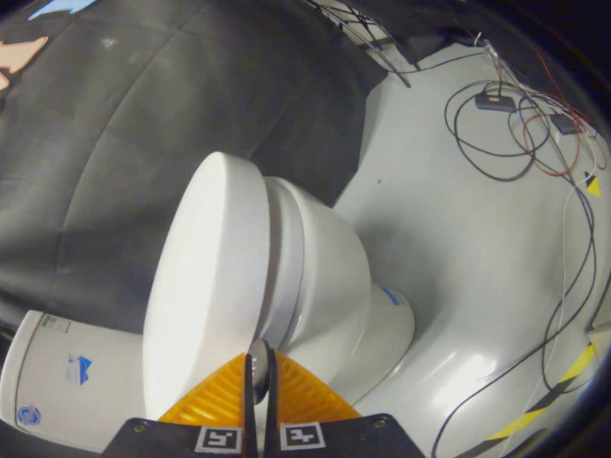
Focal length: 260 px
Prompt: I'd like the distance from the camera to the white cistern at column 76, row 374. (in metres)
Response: 0.275m

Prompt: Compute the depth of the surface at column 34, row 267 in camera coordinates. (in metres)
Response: 0.455m

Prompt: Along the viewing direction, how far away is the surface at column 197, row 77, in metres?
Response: 0.492m

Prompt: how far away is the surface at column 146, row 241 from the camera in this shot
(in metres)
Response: 0.618m

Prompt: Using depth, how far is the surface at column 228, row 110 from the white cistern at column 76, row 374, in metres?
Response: 0.761m

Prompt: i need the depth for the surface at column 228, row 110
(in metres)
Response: 0.567m

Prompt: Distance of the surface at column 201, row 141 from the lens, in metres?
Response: 0.570m

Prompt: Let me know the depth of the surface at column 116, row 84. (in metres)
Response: 0.401m

